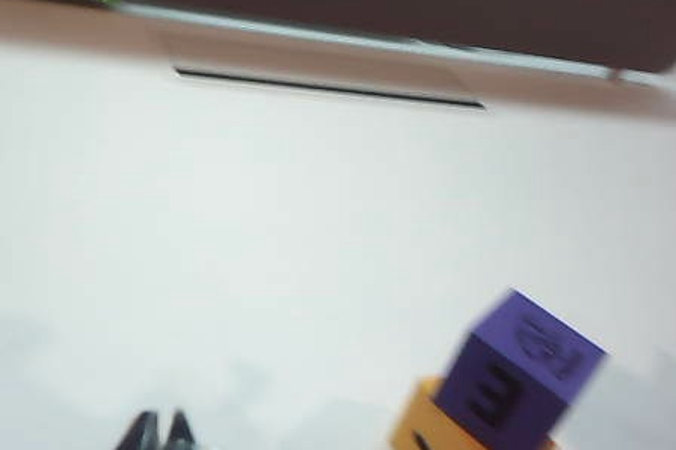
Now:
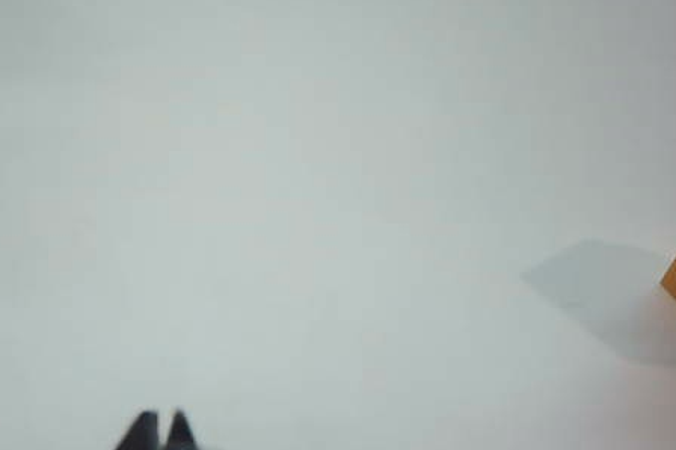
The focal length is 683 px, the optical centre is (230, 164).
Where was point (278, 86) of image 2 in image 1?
[68, 234]
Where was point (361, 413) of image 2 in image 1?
out of view
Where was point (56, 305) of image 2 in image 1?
out of view
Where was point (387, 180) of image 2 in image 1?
[166, 343]
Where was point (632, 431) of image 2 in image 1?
out of view
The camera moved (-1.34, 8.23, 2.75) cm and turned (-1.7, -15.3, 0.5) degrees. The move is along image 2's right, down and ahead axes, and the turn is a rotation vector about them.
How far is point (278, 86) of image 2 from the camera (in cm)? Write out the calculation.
In image 1: (68, 234)
Lens distortion: small
Corrected for the turn = (68, 234) rotated by (1.7, 15.3, -0.5) degrees = (254, 212)
Shift in y = 212 - 86 = 126 px
Pixels from centre = 212 - 164 = 48 px
Depth = (focal length · move down - pixels from centre · move ahead) / shift = (683 · 8.23 - 48 · 2.75) / 126 = (5621.09 - 132) / 126 = 5489.09 / 126 = 43.6 cm
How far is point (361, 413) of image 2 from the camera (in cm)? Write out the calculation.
In image 1: out of view, so can't triangulate
Estimated depth ≈ 25.0 cm
